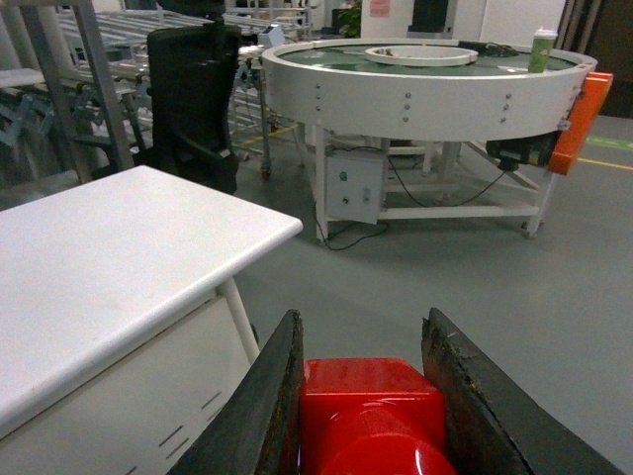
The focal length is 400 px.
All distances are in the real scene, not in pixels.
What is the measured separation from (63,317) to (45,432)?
177 mm

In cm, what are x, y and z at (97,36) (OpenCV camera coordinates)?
(-60.8, -57.5, 107.5)

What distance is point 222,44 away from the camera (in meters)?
1.409

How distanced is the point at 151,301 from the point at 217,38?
118.0 centimetres

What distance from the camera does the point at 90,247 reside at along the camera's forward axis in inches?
24.89

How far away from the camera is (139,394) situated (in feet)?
2.089

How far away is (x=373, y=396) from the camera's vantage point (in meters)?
0.079

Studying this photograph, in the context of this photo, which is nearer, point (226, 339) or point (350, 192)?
point (226, 339)

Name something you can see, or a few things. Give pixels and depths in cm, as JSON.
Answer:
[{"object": "white table", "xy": [110, 257], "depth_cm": 60.8}]

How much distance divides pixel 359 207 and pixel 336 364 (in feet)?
5.875

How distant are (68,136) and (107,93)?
434 millimetres

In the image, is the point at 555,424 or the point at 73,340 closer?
the point at 555,424

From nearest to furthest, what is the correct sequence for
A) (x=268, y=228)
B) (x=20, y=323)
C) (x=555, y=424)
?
(x=555, y=424) → (x=20, y=323) → (x=268, y=228)

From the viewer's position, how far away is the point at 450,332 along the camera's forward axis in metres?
0.090

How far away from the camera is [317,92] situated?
164.2 cm

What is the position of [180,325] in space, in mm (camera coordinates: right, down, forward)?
(-245, 134, 689)

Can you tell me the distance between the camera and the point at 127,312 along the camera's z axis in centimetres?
49.8

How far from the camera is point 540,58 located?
166.1 cm
